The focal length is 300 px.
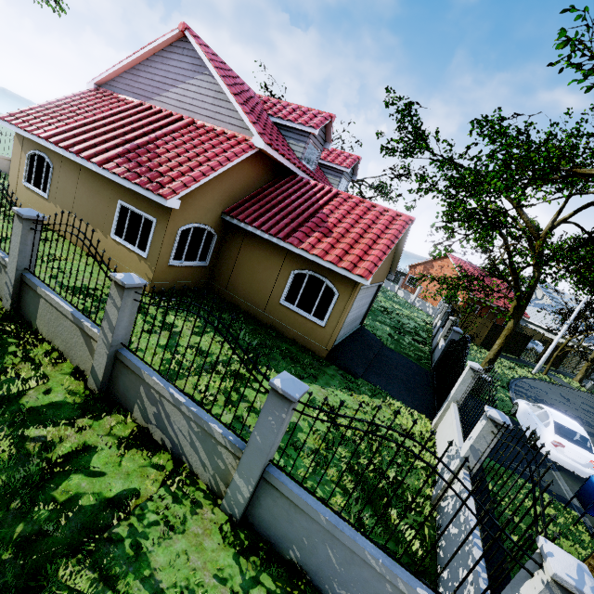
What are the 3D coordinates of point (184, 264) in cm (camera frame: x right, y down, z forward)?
(-424, -124, 1116)

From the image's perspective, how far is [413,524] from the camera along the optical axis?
5688 mm

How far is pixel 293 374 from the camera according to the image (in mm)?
9023

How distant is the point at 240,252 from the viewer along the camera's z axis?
39.6 ft

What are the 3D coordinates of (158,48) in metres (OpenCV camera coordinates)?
(-6.07, -10.87, 13.00)

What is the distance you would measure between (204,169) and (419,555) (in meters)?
11.2

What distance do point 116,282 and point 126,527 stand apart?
140 inches

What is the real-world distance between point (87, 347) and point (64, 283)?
14.2ft

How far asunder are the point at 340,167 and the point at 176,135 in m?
11.4

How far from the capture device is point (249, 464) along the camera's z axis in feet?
13.7

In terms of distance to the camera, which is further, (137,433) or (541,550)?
(137,433)

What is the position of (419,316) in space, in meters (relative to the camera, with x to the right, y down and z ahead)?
(11.74, 1.83, 28.58)

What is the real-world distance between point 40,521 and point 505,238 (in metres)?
16.8

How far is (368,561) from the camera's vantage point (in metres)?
3.66

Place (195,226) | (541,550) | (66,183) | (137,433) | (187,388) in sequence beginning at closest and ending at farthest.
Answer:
(541,550) → (137,433) → (187,388) → (195,226) → (66,183)

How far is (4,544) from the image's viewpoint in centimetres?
323

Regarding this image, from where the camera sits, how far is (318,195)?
12.7m

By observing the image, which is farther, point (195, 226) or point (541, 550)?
point (195, 226)

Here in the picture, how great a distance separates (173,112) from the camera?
12906mm

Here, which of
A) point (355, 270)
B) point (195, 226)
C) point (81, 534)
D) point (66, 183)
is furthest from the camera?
point (66, 183)

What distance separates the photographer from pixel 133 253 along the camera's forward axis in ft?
34.5

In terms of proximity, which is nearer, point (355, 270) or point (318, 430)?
point (318, 430)

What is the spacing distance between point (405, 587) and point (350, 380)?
661 cm
